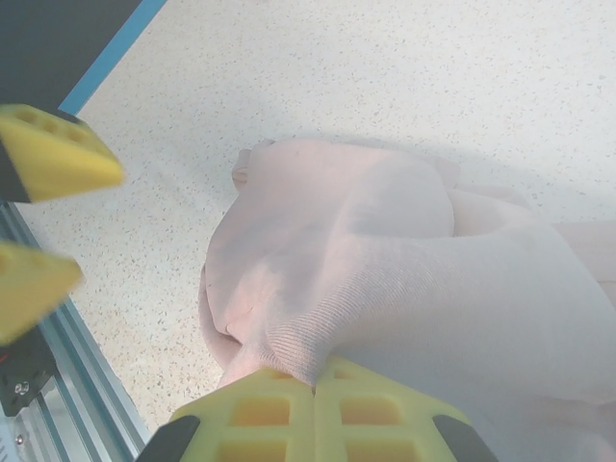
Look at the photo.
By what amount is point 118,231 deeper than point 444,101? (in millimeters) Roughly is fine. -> About 118mm
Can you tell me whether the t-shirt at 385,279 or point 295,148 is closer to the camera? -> The t-shirt at 385,279
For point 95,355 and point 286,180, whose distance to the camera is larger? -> Point 95,355
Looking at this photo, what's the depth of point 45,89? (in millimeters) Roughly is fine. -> About 617mm
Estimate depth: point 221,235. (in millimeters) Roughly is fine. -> About 316mm
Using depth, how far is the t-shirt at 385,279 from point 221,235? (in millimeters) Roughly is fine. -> About 238mm
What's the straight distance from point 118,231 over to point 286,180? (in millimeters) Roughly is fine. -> About 247mm
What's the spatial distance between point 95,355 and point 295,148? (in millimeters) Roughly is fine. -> About 299mm
